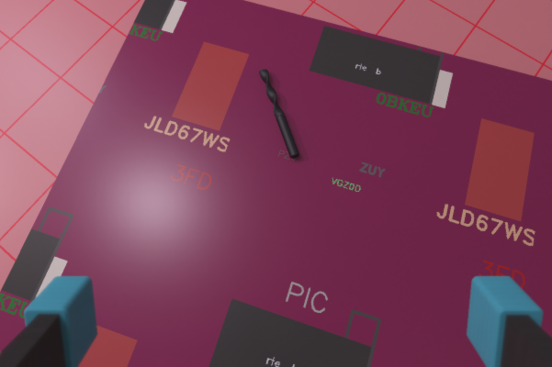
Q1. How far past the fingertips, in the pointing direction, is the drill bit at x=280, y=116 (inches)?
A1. About 8.1in.

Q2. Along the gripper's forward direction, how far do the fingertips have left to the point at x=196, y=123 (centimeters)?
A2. About 20.9cm.

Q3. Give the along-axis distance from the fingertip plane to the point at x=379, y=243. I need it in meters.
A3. About 0.165m.

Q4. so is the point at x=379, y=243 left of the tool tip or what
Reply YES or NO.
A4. NO.

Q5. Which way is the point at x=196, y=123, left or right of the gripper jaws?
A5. Left.

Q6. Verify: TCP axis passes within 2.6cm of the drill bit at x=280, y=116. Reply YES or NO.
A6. YES.

